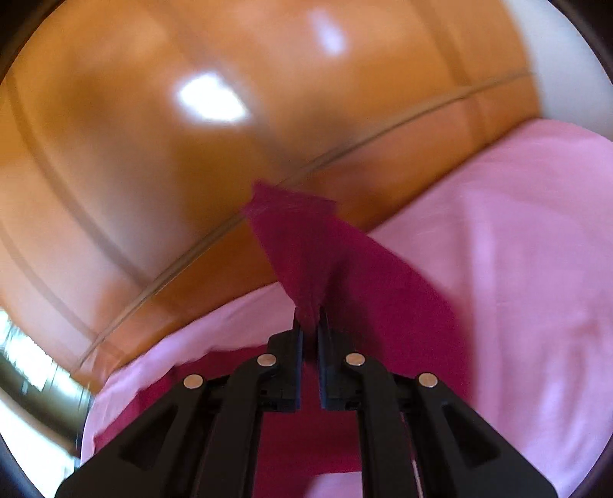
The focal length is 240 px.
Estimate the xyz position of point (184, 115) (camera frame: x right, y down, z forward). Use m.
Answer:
(-0.192, -0.220, 0.286)

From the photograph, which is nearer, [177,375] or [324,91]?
[324,91]

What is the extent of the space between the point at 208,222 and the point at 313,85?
11.69 inches

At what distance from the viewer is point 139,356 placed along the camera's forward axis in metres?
0.56

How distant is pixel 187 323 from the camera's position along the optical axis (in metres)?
0.56

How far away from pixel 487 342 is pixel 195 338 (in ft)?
1.74

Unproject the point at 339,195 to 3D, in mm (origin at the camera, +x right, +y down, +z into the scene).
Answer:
(57, -110, 411)

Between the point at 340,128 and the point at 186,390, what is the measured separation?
384 mm

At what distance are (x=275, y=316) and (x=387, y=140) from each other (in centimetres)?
35.6

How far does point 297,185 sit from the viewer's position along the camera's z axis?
389mm

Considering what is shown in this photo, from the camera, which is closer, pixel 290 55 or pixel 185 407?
pixel 185 407

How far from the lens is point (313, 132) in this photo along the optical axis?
13.33 inches

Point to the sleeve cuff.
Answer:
(295,245)

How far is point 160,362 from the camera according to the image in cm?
48.4

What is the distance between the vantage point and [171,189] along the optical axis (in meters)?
0.36

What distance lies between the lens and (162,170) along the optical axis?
33.1 cm

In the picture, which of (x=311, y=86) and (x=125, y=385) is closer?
(x=311, y=86)

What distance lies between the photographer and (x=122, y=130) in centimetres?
26.9
